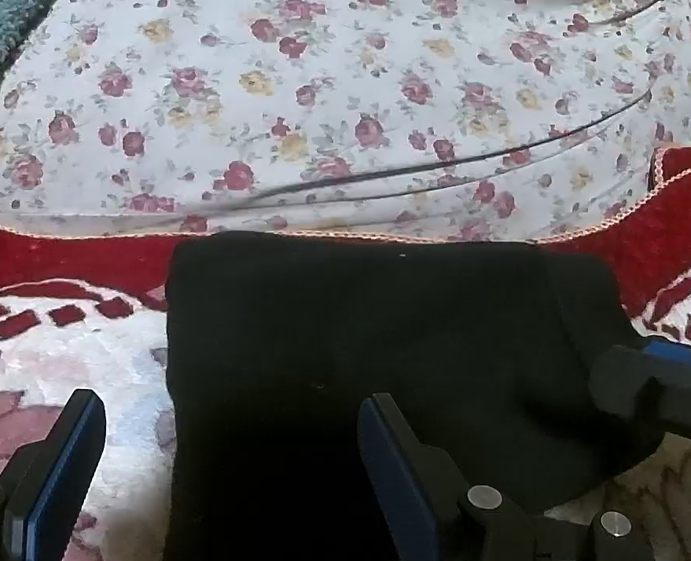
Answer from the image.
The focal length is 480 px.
Question: Depth check: which is nearer the camera, the spot at pixel (574, 497) or the spot at pixel (538, 115)?
Answer: The spot at pixel (574, 497).

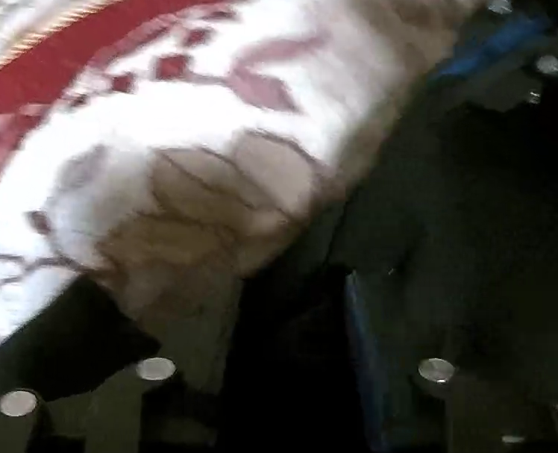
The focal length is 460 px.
Question: Depth check: which is nearer the camera, the spot at pixel (364, 360) or the spot at pixel (30, 139)?
Answer: The spot at pixel (364, 360).

